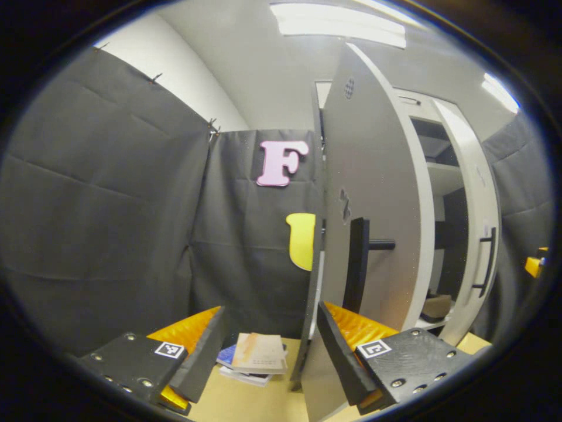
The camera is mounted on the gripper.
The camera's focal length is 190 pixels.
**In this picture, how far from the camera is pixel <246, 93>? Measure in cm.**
215.5 centimetres.

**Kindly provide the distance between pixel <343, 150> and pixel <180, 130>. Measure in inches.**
40.9 inches.

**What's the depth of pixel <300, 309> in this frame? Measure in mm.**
862 millimetres.

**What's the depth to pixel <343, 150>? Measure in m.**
0.277 metres.

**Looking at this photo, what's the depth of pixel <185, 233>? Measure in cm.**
92.5 centimetres.

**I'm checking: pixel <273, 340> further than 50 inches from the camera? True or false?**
False.

